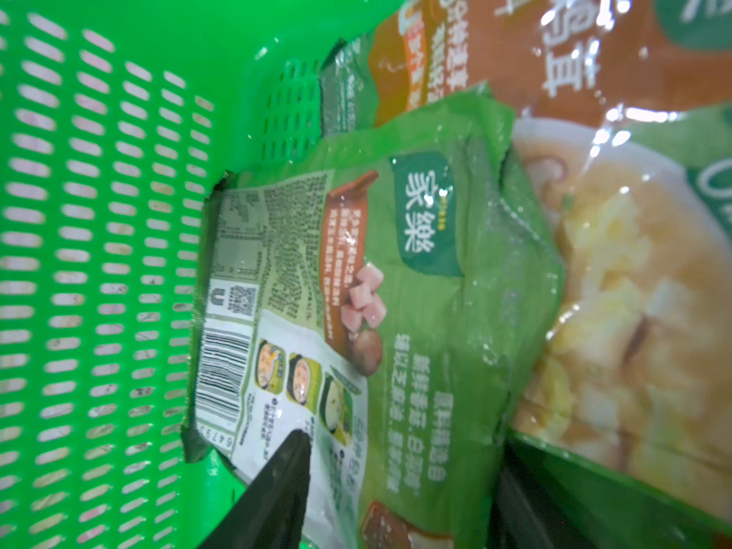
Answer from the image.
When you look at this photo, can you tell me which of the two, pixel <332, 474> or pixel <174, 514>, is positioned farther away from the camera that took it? Pixel <174, 514>
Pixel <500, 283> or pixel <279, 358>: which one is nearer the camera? Pixel <500, 283>
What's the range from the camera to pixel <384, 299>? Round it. ~3 in
